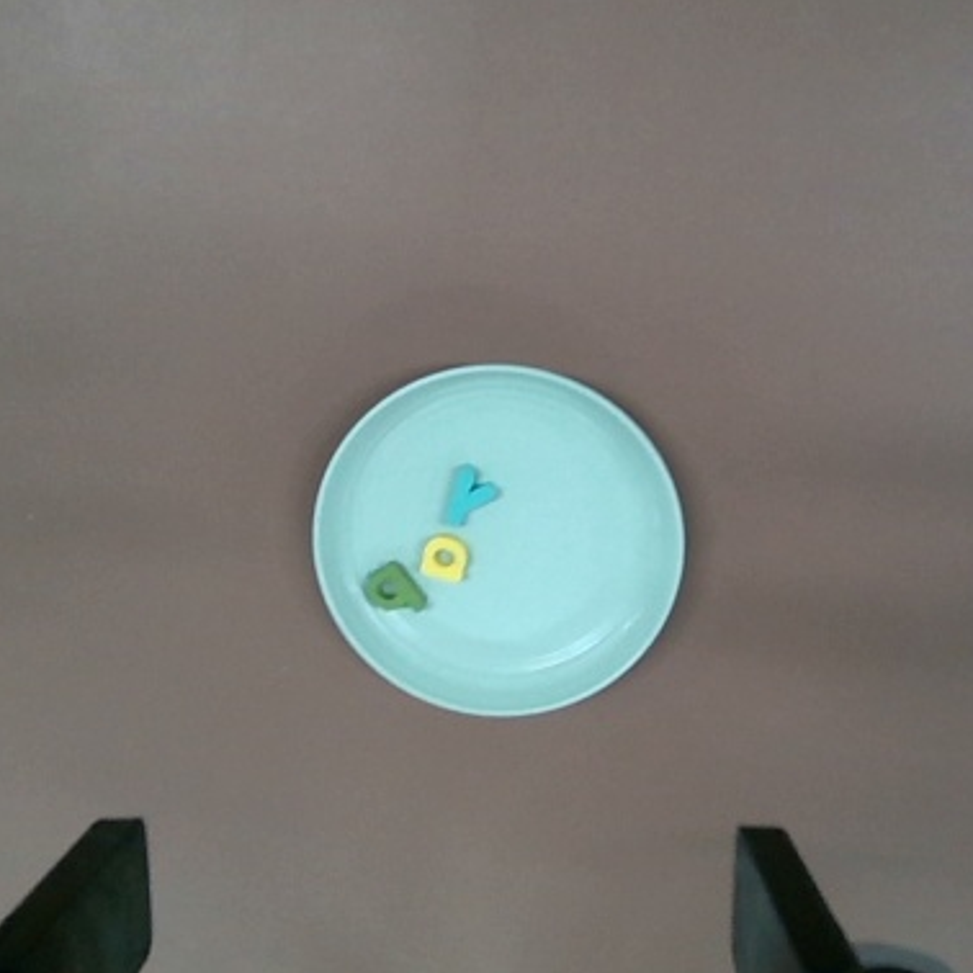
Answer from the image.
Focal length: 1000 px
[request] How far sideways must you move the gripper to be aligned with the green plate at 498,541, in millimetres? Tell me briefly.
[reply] Probably 4 millimetres to the right.
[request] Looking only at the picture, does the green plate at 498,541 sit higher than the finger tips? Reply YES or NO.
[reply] YES.
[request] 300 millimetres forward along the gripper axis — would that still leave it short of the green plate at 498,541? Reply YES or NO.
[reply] YES
